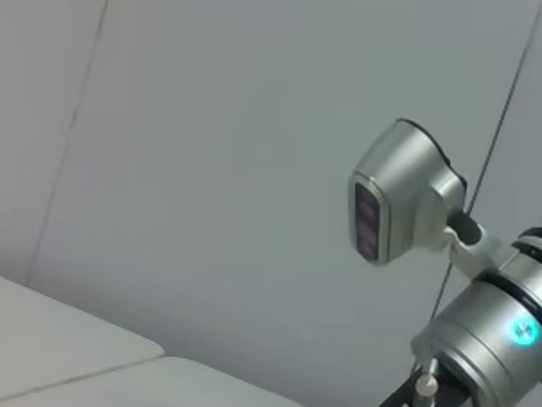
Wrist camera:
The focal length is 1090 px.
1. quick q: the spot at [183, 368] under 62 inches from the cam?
Yes
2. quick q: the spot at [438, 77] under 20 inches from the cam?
No
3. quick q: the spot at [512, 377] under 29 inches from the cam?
Yes
